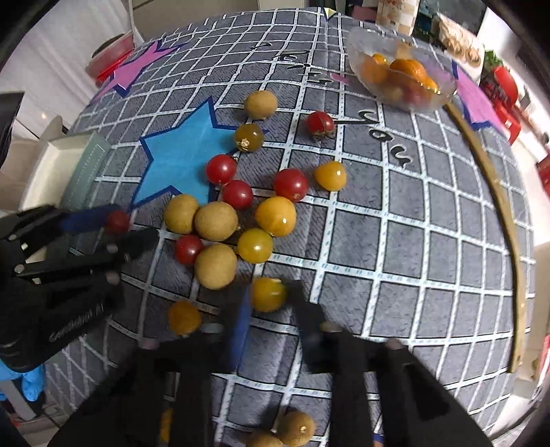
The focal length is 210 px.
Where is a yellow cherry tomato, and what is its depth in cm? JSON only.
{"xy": [267, 294], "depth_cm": 11.3}
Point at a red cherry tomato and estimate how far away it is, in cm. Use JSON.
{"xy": [117, 222], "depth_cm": 13.6}
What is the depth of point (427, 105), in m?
0.13
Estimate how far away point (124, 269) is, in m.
0.14
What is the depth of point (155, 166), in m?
0.16
